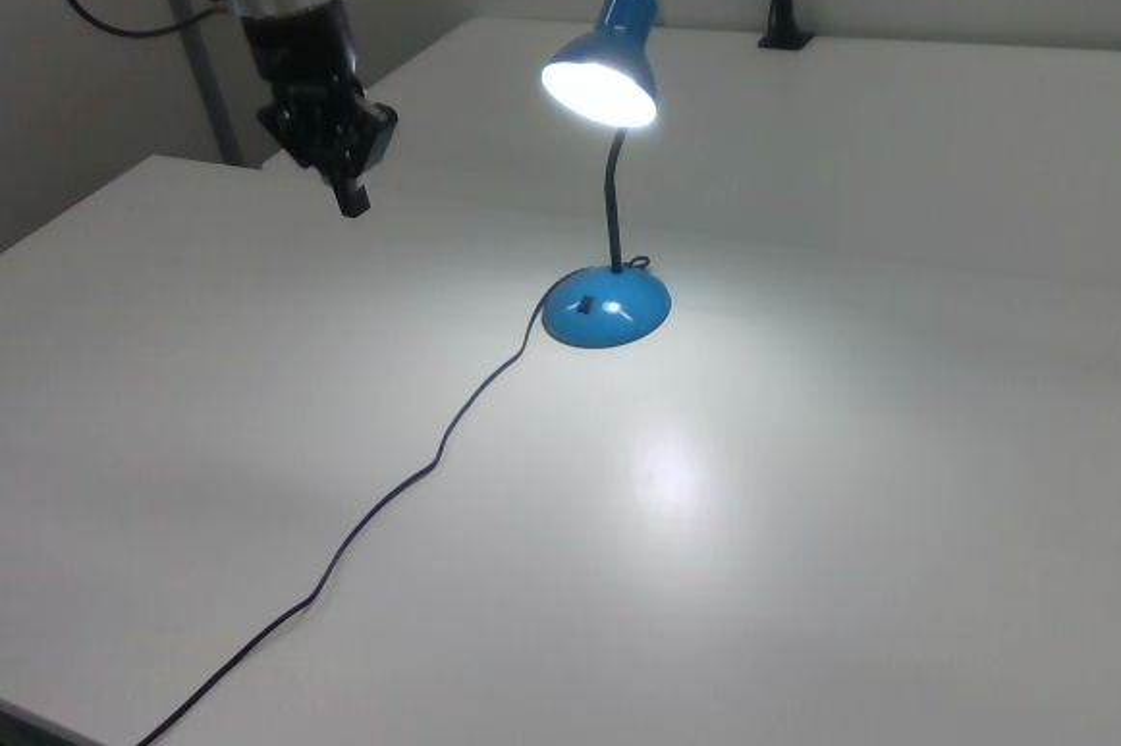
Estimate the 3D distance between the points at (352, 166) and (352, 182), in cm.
2.1
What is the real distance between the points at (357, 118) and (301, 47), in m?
0.077
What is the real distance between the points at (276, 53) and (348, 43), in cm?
5.4
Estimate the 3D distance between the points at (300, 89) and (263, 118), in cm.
5.6
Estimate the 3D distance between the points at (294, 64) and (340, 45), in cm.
3.7
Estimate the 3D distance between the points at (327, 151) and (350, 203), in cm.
5.0
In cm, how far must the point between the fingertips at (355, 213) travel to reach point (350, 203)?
2.1
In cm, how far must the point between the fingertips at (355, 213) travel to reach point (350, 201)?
2.2
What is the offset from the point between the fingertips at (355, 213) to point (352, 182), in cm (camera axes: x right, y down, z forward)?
0.3, -2.3, -2.9
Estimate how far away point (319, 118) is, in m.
0.891
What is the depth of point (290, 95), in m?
0.906
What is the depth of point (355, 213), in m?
0.948
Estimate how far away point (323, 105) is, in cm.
88.7
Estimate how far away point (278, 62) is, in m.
0.855
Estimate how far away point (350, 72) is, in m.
0.879
